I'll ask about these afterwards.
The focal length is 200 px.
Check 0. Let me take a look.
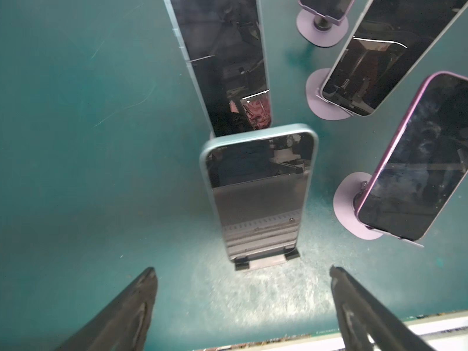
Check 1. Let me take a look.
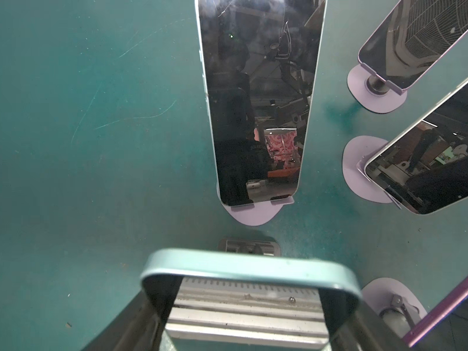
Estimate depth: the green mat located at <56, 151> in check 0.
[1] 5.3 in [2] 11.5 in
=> 2
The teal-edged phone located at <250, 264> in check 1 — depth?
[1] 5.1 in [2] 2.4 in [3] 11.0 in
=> 2
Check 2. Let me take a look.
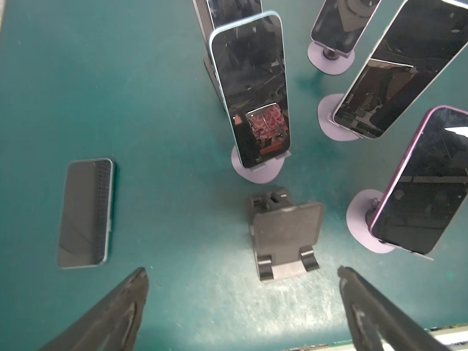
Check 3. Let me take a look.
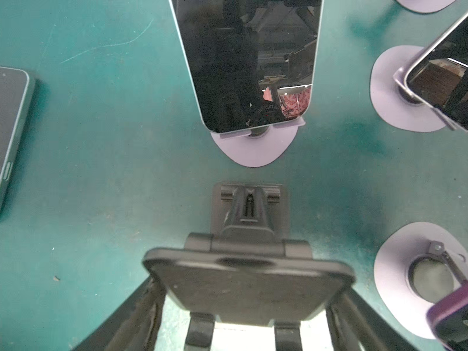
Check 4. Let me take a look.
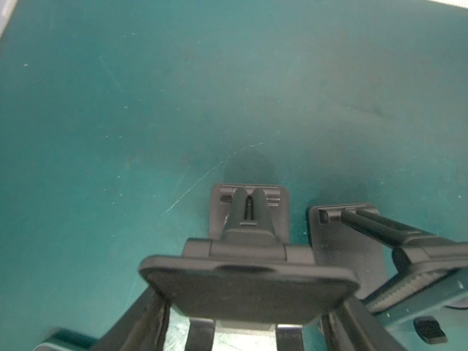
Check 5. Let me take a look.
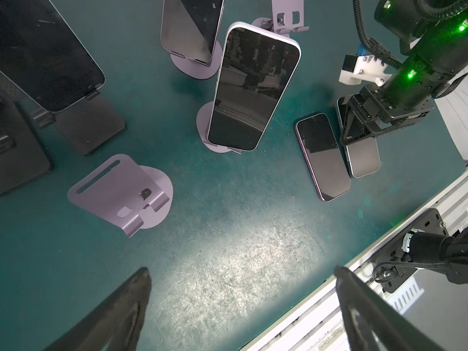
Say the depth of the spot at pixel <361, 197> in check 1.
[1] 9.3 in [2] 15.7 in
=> 1
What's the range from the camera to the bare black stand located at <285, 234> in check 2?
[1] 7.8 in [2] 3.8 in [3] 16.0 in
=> 1
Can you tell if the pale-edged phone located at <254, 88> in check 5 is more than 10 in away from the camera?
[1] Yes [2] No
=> 2
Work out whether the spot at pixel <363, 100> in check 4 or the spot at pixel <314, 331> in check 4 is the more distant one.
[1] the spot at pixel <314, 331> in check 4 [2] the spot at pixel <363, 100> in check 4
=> 2
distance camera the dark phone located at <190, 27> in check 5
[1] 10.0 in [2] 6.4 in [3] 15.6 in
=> 1
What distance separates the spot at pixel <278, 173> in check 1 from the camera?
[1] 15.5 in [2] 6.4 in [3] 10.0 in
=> 2
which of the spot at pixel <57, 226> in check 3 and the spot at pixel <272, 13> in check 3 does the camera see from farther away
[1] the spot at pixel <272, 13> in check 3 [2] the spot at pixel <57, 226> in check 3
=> 2
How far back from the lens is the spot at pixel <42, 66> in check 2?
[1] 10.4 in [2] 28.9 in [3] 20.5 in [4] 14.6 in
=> 4
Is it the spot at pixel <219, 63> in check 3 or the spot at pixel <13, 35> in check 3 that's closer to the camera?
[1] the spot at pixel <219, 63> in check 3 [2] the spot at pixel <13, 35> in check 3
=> 1
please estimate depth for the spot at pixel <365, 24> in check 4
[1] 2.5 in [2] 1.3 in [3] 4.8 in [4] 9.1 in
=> 4
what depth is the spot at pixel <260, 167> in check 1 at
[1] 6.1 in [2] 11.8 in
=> 1
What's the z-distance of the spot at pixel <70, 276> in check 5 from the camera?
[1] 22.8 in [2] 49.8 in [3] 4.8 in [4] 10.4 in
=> 4
